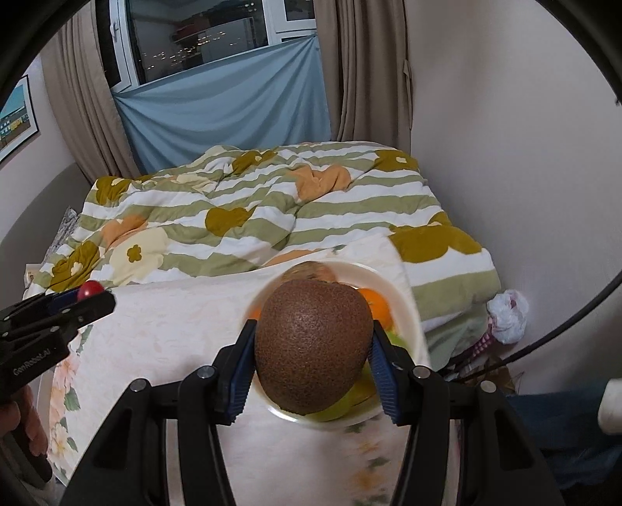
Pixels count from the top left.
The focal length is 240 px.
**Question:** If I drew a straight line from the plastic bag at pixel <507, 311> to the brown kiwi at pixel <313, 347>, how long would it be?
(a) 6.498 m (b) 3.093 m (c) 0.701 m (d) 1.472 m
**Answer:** (c) 0.701 m

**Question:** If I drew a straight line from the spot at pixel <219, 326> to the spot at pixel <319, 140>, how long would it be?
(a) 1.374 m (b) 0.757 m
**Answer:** (a) 1.374 m

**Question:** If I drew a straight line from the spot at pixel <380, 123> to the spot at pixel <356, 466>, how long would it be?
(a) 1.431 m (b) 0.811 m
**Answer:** (a) 1.431 m

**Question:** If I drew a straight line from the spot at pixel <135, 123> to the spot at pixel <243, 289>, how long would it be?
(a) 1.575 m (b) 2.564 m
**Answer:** (a) 1.575 m

